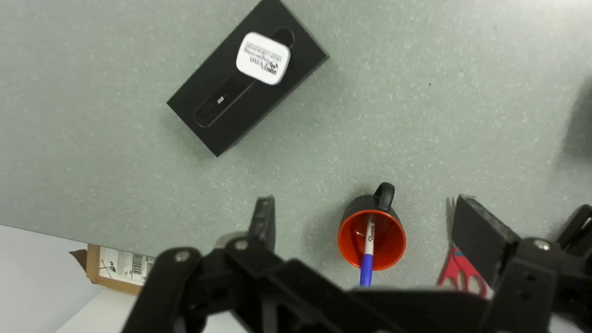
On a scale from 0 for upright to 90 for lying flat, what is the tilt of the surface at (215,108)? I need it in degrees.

86°

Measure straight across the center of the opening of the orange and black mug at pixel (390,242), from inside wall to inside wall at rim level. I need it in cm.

8.3 centimeters

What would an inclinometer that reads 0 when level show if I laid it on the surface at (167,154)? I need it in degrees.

0°

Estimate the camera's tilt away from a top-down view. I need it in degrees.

19°

